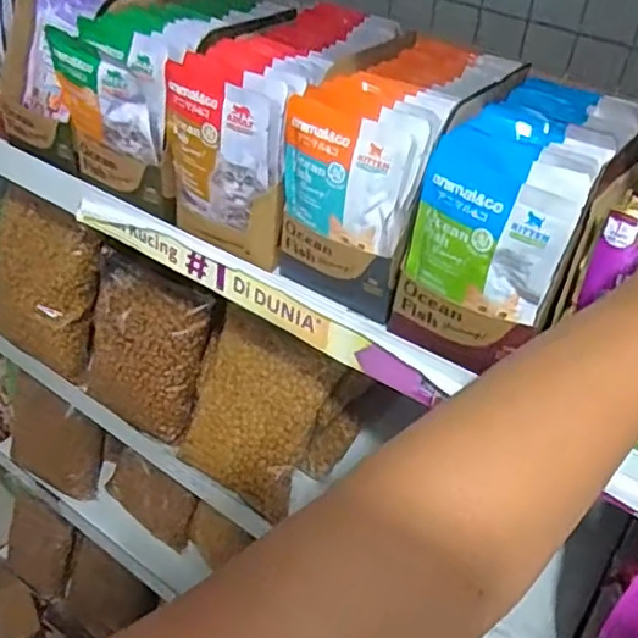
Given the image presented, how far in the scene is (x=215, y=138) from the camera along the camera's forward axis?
501mm

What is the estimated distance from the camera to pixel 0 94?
0.66 meters

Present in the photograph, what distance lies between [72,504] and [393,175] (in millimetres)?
874

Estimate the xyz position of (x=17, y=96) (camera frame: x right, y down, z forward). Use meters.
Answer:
(-0.285, -0.210, 0.666)

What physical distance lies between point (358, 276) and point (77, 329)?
0.47m

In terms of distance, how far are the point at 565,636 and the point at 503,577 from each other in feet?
1.70

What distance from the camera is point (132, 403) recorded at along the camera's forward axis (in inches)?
30.63

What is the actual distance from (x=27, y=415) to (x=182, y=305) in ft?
1.81

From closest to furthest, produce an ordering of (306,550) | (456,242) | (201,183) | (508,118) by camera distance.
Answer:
(306,550) < (456,242) < (508,118) < (201,183)

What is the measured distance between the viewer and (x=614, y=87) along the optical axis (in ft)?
2.33

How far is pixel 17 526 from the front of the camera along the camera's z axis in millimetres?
1262

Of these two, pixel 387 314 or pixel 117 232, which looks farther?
pixel 117 232

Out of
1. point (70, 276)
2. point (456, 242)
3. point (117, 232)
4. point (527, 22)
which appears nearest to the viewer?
point (456, 242)

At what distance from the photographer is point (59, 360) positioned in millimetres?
848

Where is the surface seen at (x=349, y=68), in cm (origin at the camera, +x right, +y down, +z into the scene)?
(2.3, -18.7, 52.9)

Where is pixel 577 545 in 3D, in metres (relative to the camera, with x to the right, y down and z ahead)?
(0.277, 0.243, 0.747)

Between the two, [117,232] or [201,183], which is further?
[117,232]

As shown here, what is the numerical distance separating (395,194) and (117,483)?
2.686 ft

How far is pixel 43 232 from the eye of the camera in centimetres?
81.0

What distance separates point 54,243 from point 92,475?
465mm

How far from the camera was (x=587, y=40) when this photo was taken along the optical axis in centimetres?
70.7

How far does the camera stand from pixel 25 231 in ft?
2.68
